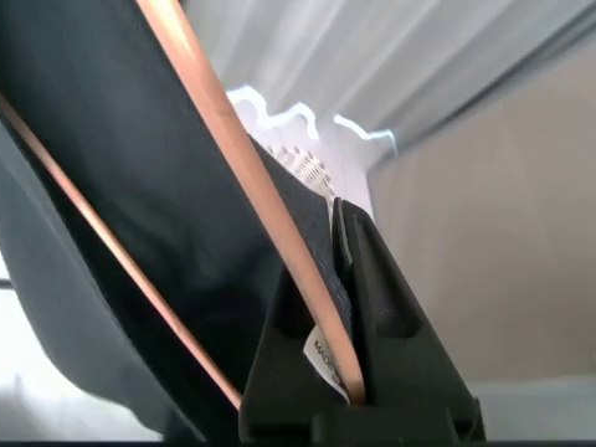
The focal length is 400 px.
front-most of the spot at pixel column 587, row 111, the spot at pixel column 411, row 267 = spot at pixel column 587, row 111
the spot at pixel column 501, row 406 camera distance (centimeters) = 104.3
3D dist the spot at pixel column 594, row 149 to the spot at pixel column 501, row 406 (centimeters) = 68.2
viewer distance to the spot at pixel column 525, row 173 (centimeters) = 103.8
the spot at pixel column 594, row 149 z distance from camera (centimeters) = 90.7
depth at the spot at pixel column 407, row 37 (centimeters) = 111.5
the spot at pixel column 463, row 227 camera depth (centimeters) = 117.9
